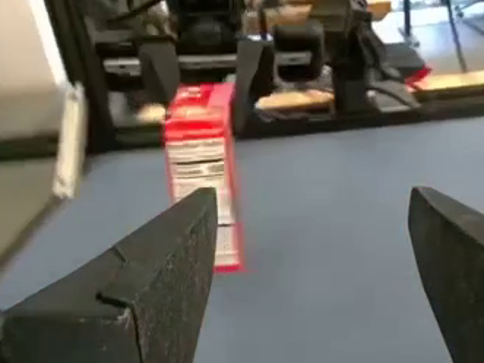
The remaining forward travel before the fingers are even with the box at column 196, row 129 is 0.179 meters.
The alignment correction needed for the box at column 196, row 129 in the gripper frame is 0.061 meters to the left and 0.045 meters down.
